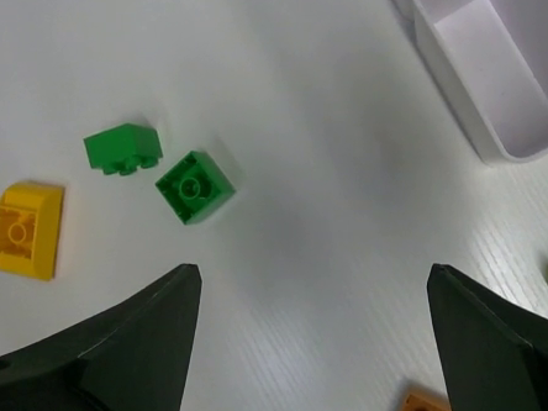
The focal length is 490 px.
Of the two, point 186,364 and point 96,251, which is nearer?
point 186,364

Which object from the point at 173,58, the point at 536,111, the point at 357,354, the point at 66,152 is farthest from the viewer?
the point at 66,152

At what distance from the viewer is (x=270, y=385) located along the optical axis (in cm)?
29.9

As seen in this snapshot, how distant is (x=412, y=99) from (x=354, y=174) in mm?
55

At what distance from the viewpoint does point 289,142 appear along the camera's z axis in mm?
294

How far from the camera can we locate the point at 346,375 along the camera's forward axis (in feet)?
0.937

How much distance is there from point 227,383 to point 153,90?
0.191m

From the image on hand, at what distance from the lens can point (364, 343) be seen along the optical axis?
0.282 m

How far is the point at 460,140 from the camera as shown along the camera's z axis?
26.5 centimetres

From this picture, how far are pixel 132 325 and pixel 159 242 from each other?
224mm

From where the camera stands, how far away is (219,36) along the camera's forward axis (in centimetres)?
30.6

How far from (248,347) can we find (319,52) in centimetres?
18.4

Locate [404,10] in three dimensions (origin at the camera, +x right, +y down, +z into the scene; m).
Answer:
(0.074, -0.111, 0.270)

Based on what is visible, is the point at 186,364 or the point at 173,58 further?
the point at 173,58

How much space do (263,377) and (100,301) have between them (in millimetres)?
120

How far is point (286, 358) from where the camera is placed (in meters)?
0.296

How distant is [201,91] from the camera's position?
1.015 ft

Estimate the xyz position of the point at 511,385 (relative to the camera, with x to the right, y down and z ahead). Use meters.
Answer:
(0.043, 0.033, 0.083)

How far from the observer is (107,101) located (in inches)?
12.93

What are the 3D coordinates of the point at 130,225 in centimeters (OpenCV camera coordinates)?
(-9.2, 1.3, 32.5)

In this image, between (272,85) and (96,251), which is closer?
(272,85)

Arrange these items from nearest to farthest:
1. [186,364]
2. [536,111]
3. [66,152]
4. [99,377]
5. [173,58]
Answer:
[99,377] → [186,364] → [536,111] → [173,58] → [66,152]

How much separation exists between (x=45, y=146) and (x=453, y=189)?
0.268 m
